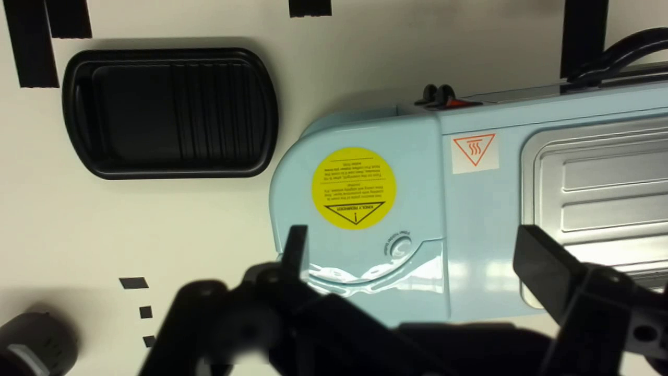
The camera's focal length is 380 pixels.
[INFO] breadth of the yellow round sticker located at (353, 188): 6.5 cm.
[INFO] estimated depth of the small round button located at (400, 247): 30.5 cm.
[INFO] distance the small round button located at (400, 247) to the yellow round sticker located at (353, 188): 6.1 cm.
